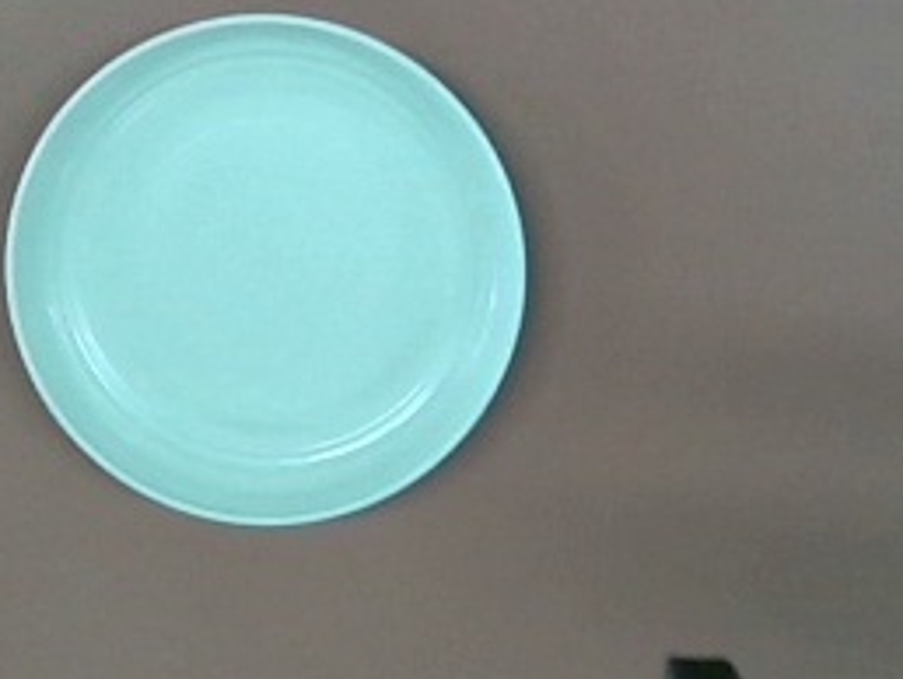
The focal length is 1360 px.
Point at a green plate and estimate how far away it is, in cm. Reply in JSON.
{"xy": [271, 267], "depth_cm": 53.8}
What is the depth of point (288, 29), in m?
0.508
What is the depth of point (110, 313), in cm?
54.2
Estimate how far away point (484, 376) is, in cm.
52.4
